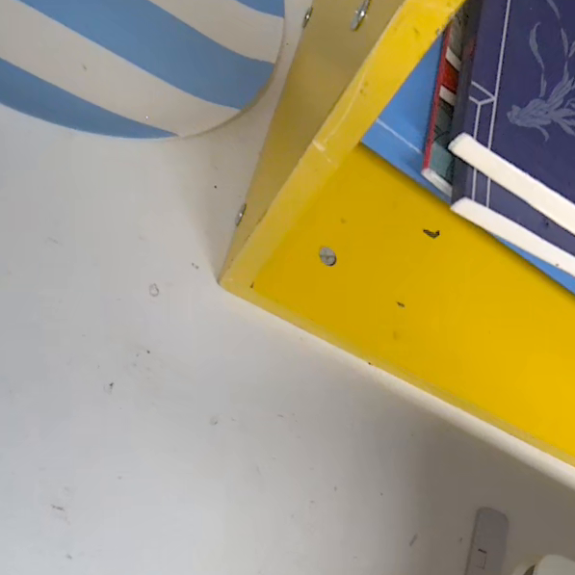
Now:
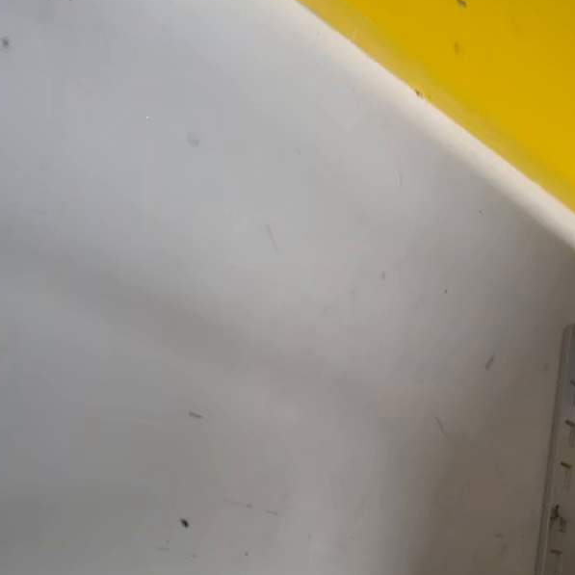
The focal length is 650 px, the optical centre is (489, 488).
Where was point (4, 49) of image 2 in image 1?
[110, 388]
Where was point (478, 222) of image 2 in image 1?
[410, 443]
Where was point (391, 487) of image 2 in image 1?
out of view
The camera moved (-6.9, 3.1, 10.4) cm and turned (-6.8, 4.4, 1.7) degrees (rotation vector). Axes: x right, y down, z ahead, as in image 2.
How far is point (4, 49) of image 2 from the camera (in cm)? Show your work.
Match in image 1: (110, 388)
Lens distortion: small, but non-square pixels can throw off triangulation
Depth ≈ 15.5 cm
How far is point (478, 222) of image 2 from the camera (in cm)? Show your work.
Match in image 1: (410, 443)
Lens distortion: small, but non-square pixels can throw off triangulation
Depth ≈ 25.1 cm
